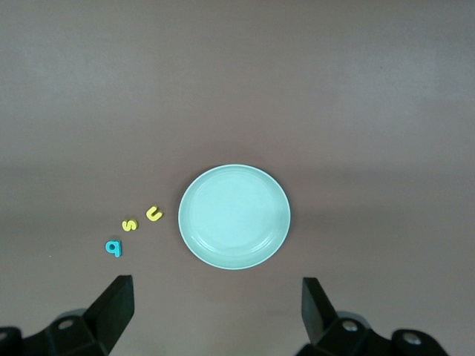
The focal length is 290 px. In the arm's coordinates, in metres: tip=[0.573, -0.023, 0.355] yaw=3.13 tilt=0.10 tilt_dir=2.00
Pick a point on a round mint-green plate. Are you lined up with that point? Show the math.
Round mint-green plate: pixel (234, 209)
Going straight down, the gripper lands at: (223, 173)
Error right in the image ≈ 0.021 m
Error up in the image ≈ -0.070 m
Image right, in the arm's axes = (cos(yaw), sin(yaw)) = (cos(3.13), sin(3.13)) = (-1.000, 0.012)
Image up, in the arm's axes = (-sin(yaw), cos(yaw)) = (-0.012, -1.000)
Move = error right × image right + error up × image up = 0.021 × (-1.000, 0.012) + (-0.070) × (-0.012, -1.000) = (-0.020, 0.070) m
Target = tip + move = (0.573, -0.023) + (-0.020, 0.070) = (0.553, 0.047) m
Distance to move = √((-0.020)² + 0.070²) = 0.073 m
Lined up (within 0.02 m)? 0.073 ≥ 0.02, so no
